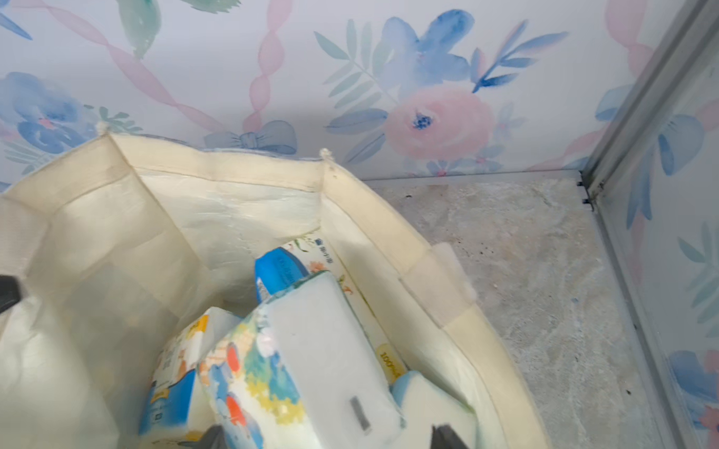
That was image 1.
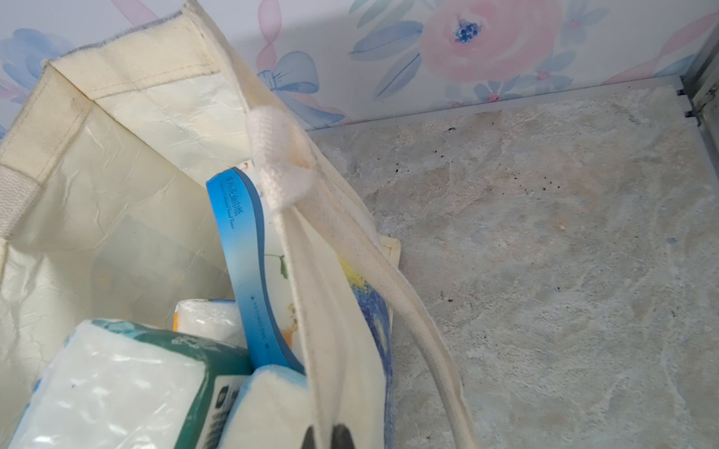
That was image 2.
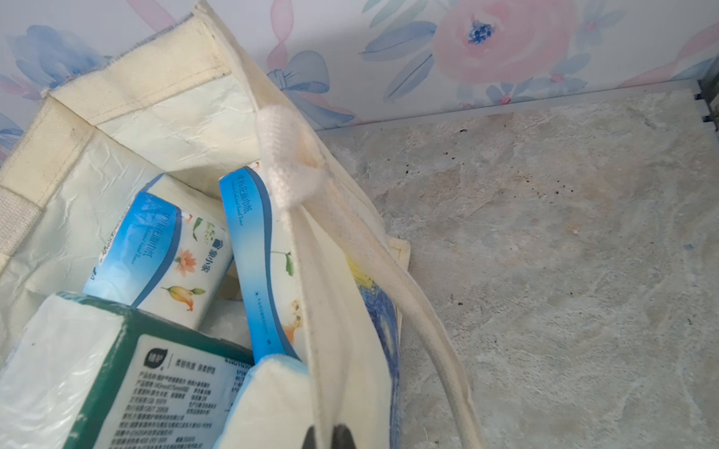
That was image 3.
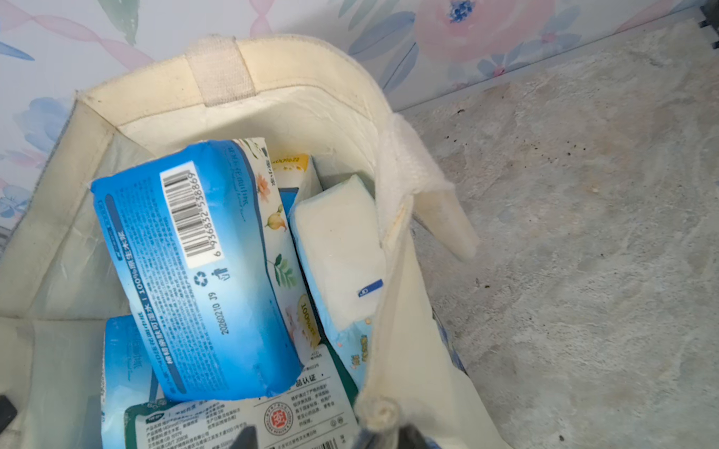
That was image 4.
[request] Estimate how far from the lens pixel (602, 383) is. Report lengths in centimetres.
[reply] Pixel (602, 383) appears at a camera distance of 30.8 cm.
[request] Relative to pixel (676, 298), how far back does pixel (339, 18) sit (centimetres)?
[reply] Relative to the camera, pixel (339, 18) is deeper than pixel (676, 298) by 8.9 cm.
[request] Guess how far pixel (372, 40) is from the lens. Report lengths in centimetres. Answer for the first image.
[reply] The distance between the camera and pixel (372, 40) comes out to 41.8 cm.
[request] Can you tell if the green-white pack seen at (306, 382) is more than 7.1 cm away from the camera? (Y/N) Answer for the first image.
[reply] Y
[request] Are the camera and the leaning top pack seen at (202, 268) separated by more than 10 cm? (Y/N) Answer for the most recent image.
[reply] Y
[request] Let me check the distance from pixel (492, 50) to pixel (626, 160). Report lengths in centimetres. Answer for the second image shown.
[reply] The 3D distance between pixel (492, 50) and pixel (626, 160) comes to 18.4 cm.
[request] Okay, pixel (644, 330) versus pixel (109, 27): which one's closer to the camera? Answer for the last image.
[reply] Comparing pixel (644, 330) and pixel (109, 27), the smaller distance from the camera belongs to pixel (644, 330).
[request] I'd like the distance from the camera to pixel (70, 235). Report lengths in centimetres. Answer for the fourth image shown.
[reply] As far as I can tell, pixel (70, 235) is 24.3 cm from the camera.
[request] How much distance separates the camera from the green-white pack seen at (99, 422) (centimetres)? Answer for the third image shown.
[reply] The photo places the green-white pack seen at (99, 422) at a depth of 13.3 cm.
